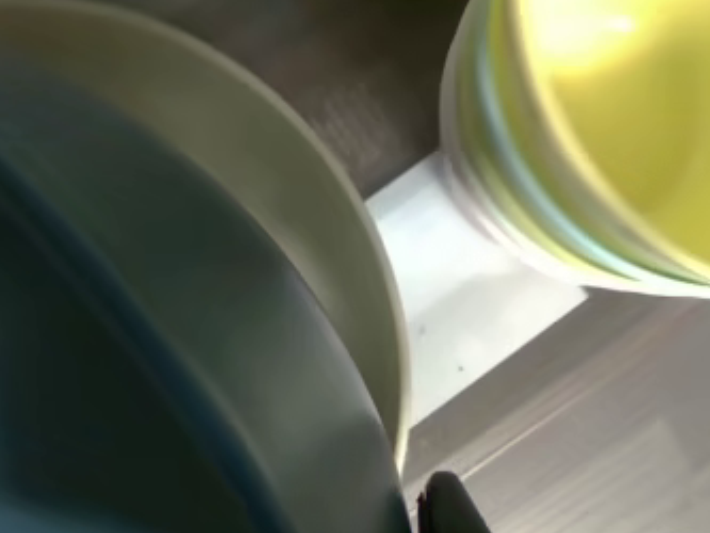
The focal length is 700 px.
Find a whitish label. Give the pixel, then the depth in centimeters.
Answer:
(480, 308), 23.3 centimeters

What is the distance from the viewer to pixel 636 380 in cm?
23.5

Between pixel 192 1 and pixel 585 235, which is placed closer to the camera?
pixel 585 235

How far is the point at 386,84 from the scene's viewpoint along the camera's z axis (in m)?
0.23

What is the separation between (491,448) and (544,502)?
0.087ft

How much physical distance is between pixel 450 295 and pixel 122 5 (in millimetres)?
146

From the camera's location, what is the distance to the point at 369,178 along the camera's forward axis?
23.4cm

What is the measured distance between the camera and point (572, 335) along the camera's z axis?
0.769 feet

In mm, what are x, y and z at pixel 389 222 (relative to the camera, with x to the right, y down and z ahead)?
(12, -15, 234)

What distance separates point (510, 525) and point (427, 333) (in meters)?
0.07

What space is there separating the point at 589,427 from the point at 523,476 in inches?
1.12

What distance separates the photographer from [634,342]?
235 mm

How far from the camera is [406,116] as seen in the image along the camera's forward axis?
0.23 metres

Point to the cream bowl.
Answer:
(288,199)

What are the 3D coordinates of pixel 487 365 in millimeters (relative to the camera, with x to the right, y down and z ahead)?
(45, 34, 233)

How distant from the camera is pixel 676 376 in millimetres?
236

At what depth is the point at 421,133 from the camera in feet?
0.77
